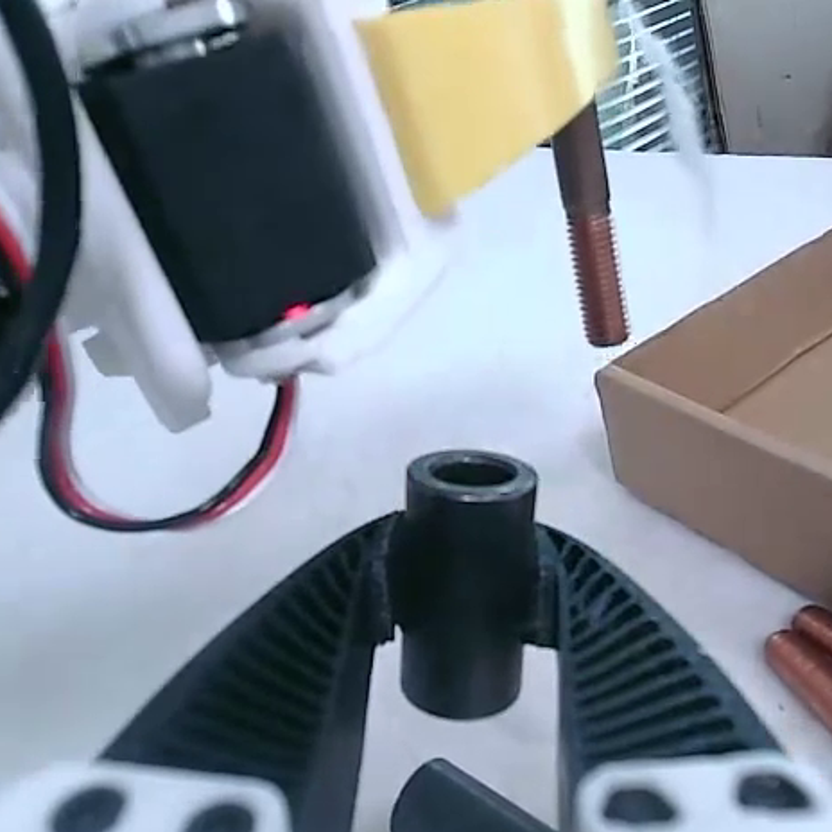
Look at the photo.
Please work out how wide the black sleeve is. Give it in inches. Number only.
0.9
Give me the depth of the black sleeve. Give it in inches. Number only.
4.5
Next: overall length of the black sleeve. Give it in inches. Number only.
1.6
